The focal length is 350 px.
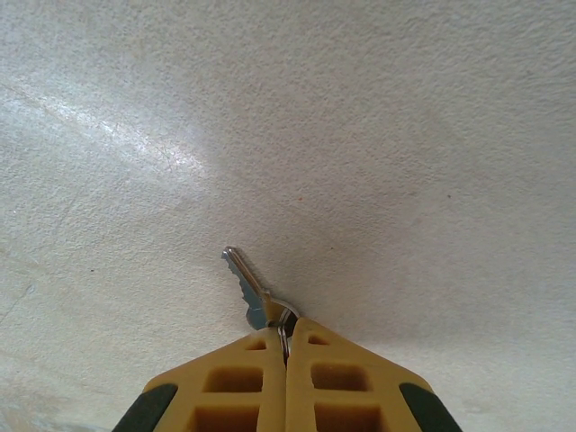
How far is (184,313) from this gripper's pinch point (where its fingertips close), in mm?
30

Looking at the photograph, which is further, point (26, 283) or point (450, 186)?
point (26, 283)

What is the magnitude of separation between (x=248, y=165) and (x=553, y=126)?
0.179ft

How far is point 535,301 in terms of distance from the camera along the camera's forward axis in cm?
8.3

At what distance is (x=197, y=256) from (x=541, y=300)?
0.08m

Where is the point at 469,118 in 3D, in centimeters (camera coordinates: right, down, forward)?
(3.1, -1.7, 6.1)

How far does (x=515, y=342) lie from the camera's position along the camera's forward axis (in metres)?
0.09

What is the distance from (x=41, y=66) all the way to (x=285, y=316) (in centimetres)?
7.2

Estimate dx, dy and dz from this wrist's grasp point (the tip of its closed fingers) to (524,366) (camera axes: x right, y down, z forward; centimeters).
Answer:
(6.5, 0.7, 0.4)

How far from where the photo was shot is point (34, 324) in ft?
0.33

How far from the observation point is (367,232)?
7.5 centimetres

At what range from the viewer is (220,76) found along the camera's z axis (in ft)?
0.19

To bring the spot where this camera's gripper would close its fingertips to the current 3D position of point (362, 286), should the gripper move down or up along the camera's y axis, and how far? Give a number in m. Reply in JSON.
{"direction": "up", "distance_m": 0.019}

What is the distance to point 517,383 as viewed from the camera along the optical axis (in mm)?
102

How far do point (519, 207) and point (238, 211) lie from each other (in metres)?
0.06

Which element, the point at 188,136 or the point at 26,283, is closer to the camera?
the point at 188,136

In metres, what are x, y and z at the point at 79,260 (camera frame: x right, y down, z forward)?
(-0.051, 0.011, 0.085)

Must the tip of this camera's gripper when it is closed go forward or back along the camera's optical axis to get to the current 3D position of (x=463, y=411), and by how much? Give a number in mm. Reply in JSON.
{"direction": "forward", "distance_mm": 18}

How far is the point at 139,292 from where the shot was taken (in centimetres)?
9.0

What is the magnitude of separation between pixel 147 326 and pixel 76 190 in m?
0.04

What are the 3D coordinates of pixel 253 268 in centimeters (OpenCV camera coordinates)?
(-0.9, 1.3, 8.3)

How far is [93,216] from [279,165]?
0.04 meters

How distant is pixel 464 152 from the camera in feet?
0.21

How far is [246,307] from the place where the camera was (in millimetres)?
91
